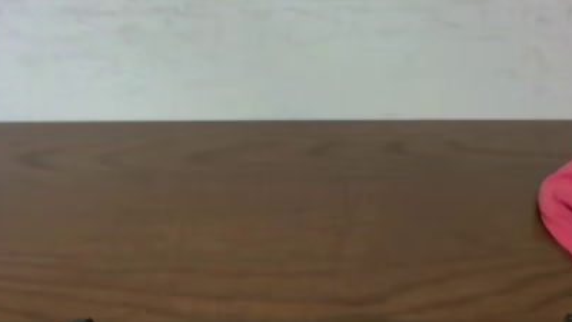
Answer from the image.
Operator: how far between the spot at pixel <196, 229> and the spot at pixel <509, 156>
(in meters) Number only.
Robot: 0.355
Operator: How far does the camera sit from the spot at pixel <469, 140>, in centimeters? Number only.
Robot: 54.9
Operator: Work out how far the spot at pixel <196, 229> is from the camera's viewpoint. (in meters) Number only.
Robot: 0.418
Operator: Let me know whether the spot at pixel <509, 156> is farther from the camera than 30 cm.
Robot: yes
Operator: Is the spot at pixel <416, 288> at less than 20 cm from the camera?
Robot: no
